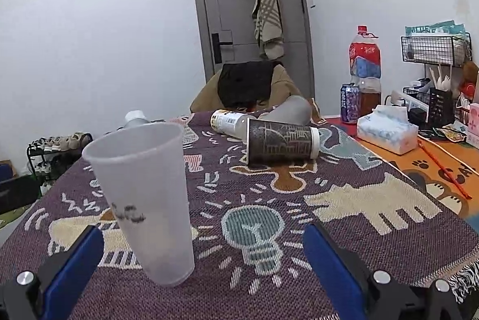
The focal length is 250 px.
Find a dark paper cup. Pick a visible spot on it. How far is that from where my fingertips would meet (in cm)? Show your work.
Where the fingertips would meet: at (204, 222), depth ~ 12.9 cm
Dark paper cup: at (282, 141), depth ~ 43.7 cm
Forward = object depth - fingertip depth = 43.7 - 12.9 = 30.8 cm
Right of the fingertips ~ 14.4 cm
Down from the fingertips ~ -5.7 cm
Total distance = sqrt(forward**2 + right**2 + down**2) = sqrt(30.8**2 + 14.4**2 + (-5.7)**2) = 34.5 cm
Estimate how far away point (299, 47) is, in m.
1.84
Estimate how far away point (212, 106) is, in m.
1.30
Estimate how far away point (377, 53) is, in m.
0.58
